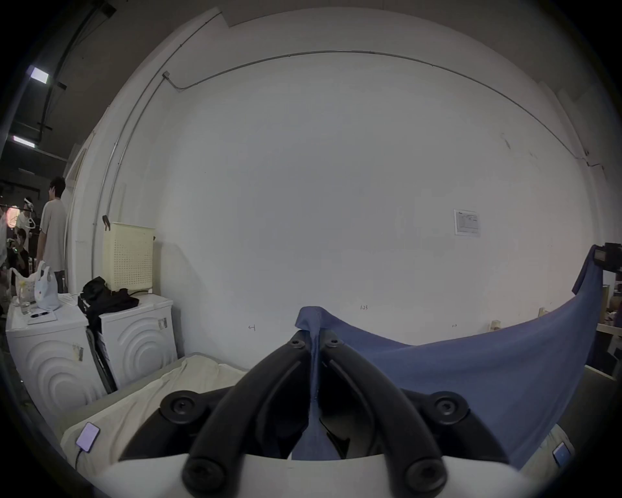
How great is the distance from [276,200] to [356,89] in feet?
3.451

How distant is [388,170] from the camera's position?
95.6 cm

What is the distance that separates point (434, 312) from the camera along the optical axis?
875mm

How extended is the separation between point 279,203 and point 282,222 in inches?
4.49

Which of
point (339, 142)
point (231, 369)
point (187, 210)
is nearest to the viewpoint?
point (231, 369)

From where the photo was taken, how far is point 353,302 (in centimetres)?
95.3

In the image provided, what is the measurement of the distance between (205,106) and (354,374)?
2.074 m

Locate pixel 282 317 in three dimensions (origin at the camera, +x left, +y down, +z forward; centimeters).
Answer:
(16.7, 38.9, 100.7)

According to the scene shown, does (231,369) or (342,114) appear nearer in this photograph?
(231,369)

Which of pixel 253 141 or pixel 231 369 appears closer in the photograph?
pixel 231 369

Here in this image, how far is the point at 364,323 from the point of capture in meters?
0.936

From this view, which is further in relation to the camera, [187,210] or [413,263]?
[187,210]

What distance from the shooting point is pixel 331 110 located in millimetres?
1028

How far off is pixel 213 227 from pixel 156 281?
0.776m

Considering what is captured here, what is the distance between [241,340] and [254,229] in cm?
70.9

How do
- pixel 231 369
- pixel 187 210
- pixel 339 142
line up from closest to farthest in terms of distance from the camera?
pixel 231 369, pixel 339 142, pixel 187 210

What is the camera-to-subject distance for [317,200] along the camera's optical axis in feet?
3.321

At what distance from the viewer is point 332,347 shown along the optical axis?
86mm

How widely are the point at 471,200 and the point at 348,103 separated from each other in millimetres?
1052

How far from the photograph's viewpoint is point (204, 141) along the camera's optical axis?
3.839 ft

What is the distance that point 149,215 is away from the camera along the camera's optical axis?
1234 mm

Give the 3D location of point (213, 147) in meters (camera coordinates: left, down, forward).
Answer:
(0.757, -0.785, 1.151)

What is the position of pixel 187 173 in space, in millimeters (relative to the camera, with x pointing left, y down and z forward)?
(994, -611, 1180)
